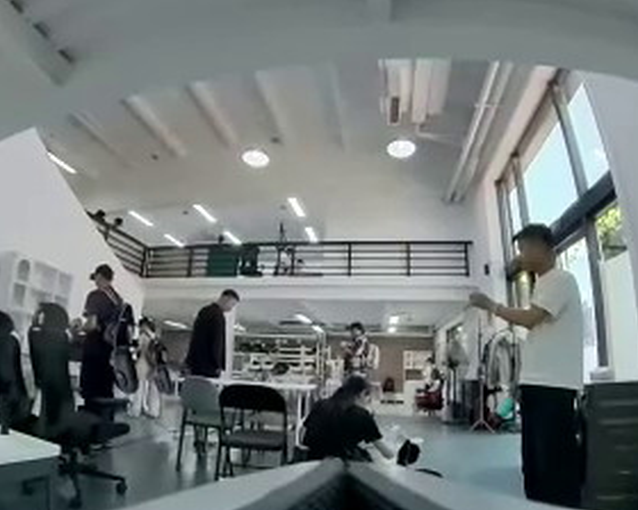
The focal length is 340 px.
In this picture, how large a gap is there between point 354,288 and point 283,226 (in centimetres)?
207.2

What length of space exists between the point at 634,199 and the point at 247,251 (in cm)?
641.7

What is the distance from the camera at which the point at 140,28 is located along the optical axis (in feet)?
5.27

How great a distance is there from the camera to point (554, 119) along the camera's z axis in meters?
4.00

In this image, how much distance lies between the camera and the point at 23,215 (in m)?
3.31

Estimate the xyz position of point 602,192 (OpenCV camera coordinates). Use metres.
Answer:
(2.819, -0.715, 2.842)

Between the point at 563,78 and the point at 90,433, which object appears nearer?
the point at 90,433

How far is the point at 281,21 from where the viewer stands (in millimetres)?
1466

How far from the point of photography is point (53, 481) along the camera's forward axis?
1.05 meters

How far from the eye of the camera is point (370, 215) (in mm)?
7133

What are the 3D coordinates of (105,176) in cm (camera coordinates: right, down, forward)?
(-542.3, -211.0, 812.7)

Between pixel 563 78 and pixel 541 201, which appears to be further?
pixel 541 201

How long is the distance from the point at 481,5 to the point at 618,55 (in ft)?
2.36

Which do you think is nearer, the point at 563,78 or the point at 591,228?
the point at 591,228

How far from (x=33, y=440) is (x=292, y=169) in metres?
6.94

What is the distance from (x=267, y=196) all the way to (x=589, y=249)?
6.02 m

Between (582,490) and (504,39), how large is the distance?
86.27 inches

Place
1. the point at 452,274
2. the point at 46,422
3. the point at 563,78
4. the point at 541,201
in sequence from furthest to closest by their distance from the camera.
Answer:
the point at 452,274
the point at 541,201
the point at 563,78
the point at 46,422

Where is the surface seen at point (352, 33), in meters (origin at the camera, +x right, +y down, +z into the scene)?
(0.134, -0.993, 1.418)

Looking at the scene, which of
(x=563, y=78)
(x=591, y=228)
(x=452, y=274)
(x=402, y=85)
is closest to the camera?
(x=591, y=228)

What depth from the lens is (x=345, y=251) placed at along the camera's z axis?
23.189ft

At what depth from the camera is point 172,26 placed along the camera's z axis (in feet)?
5.25

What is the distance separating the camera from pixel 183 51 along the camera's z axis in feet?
5.21
